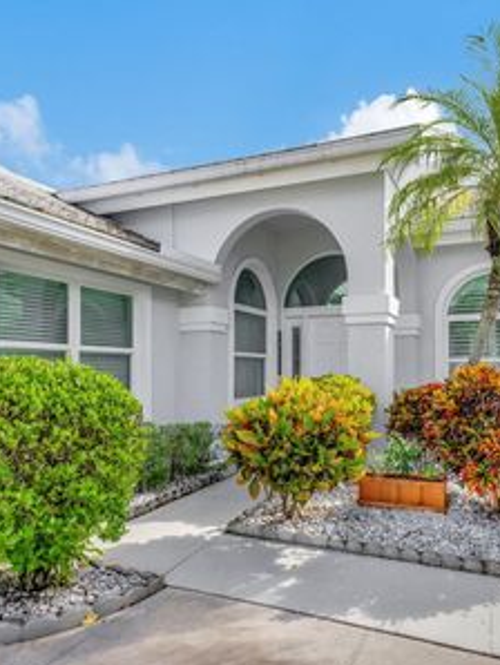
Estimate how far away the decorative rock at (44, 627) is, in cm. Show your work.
Edge pixels: (20, 634), (66, 623)
True size: about 32.8 cm
Size in pixels = sqrt((66 - 20)^2 + (634 - 623)^2) = 47 px
Focal length: about 490 px
Depth = focal length * true size / size in pixels = 490 * 32.8 / 47 = 342.0 cm
